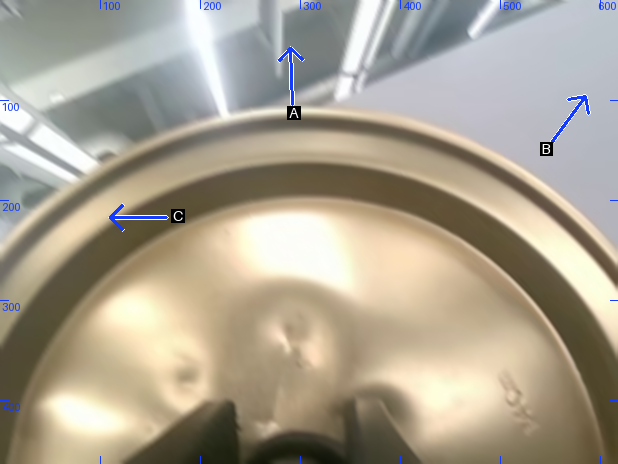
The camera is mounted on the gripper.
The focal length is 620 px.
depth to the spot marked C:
0.16m
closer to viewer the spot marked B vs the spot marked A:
The spot marked B
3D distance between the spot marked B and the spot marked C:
0.38m
